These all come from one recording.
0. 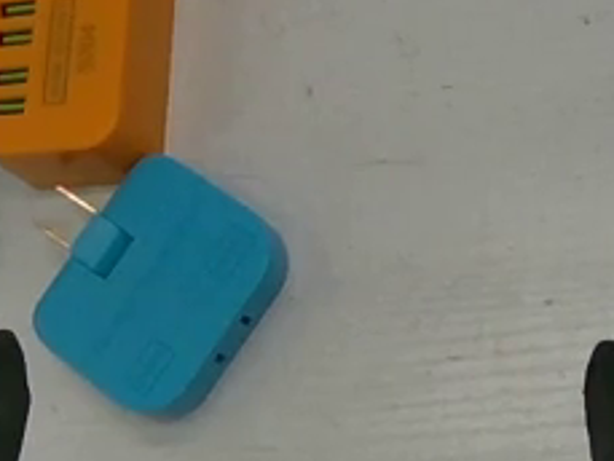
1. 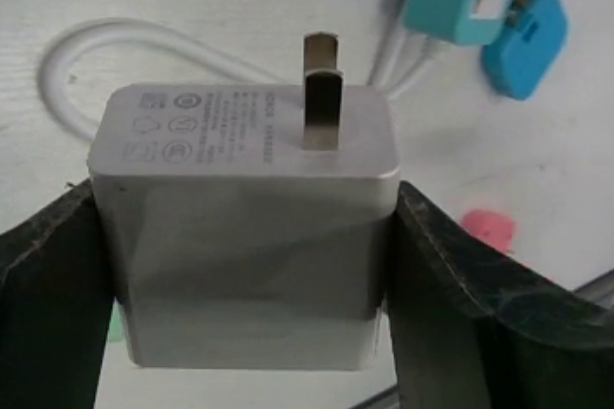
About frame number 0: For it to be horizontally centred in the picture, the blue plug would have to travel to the right.
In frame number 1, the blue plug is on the right.
